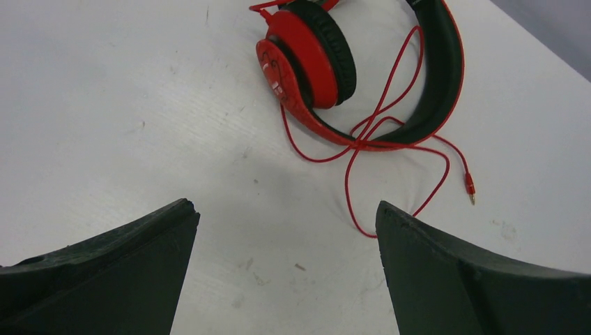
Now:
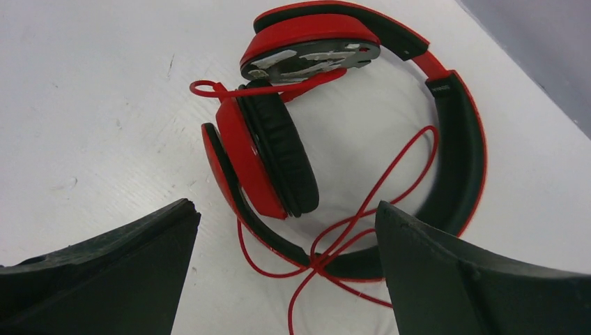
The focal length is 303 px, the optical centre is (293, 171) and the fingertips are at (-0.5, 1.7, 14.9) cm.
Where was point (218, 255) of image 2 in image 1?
[273, 165]
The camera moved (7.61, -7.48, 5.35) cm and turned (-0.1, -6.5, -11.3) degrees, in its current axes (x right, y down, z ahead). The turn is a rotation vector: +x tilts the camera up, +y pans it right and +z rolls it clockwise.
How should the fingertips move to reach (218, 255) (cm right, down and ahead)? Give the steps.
In image 1: (273, 165)
Lens distortion: small
Without the rotation = (273, 165) rotated by (0.1, 6.5, 11.3) degrees = (309, 164)
Disparity in x = 309 - 218 = 91 px
Pixels from centre = 309 - 293 = 16 px
Depth = (focal length * move right - pixels from centre * move ahead) / disparity = (303 * 7.61 - 16 * 5.35) / 91 = (2305.83 - 85.6) / 91 = 2220.23 / 91 = 24.4 cm
Right of the camera = (x - centre x) * depth / focal length = (218 - 293) * 24.4 / 303 = -6.0 cm
Down from the camera = (y - centre y) * depth / focal length = (255 - 171) * 24.4 / 303 = 6.8 cm
Offset = (right, down, depth) - fingertips = (-6.0, 6.8, 24.4) - (-0.5, 1.7, 14.9) = (-5.5, 5.1, 9.5) cm
Between the fingers? no
